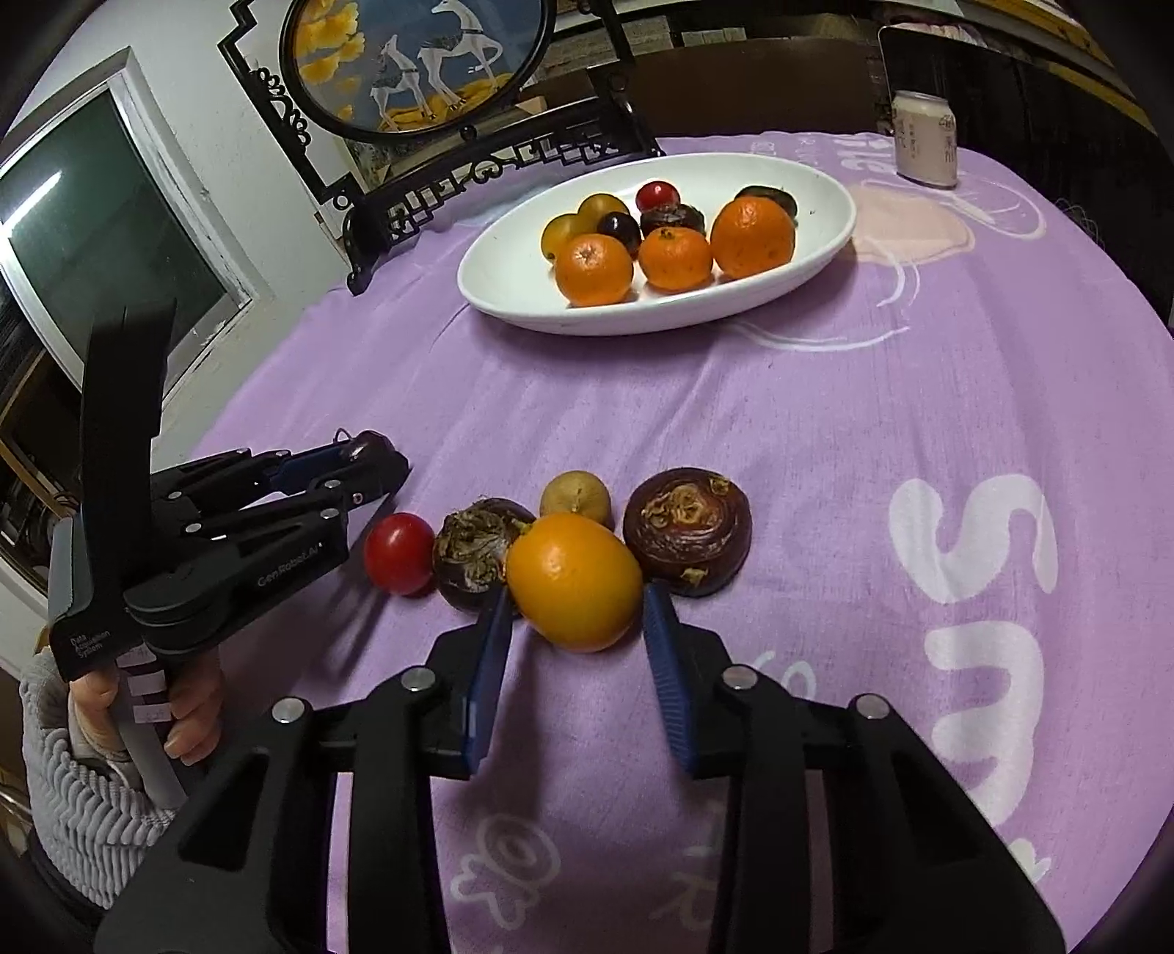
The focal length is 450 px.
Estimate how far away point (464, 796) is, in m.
0.11
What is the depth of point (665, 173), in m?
0.31
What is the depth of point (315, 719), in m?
0.07
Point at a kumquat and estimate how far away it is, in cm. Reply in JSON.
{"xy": [577, 580], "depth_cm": 11.1}
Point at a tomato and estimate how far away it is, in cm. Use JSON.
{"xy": [400, 551], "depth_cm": 14.7}
